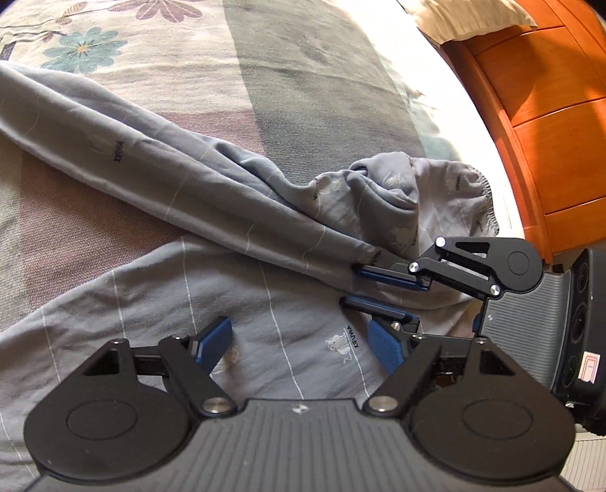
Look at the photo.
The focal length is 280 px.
Which is nearer in depth, the spot at [310, 418] or the flowered bedspread seen at [171, 80]?
spot at [310, 418]
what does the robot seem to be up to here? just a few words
folding or straightening grey fabric
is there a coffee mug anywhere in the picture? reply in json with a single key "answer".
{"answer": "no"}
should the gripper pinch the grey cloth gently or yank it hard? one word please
gently
How far away from the viewer does the spot seen at [235, 303] sit, in centimetres? Digits only.
15.5
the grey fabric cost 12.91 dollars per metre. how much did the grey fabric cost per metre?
it cost 12.91 dollars per metre.
Is the spot at [475, 54] nearer the camera than the spot at [423, 297] is?
no
I want to know how far the spot seen at [235, 303] is from the spot at [423, 297]. [centimetres] Digits only.
17.9
